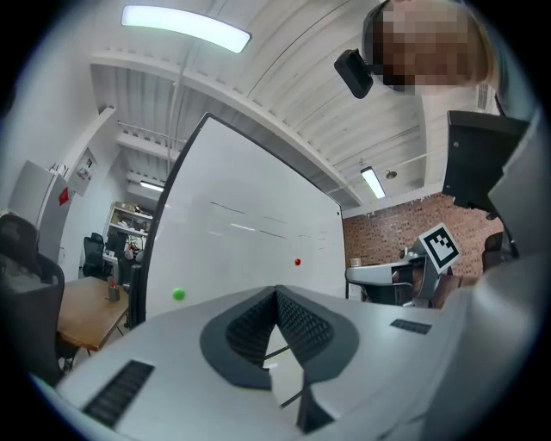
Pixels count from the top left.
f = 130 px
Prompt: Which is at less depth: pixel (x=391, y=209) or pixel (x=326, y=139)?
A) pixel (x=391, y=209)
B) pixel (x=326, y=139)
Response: B)

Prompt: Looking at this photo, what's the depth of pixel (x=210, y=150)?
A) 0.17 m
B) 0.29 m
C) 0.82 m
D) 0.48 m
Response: D)

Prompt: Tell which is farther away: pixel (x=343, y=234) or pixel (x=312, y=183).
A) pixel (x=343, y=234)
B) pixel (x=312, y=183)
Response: A)

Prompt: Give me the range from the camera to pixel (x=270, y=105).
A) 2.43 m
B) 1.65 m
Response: B)

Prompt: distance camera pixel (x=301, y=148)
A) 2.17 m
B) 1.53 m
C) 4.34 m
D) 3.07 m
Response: A)

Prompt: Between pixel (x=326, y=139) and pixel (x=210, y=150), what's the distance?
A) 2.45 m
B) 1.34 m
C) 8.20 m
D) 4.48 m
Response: A)

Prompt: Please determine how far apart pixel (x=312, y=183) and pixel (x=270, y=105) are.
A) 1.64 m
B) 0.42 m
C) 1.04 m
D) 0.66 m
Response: A)

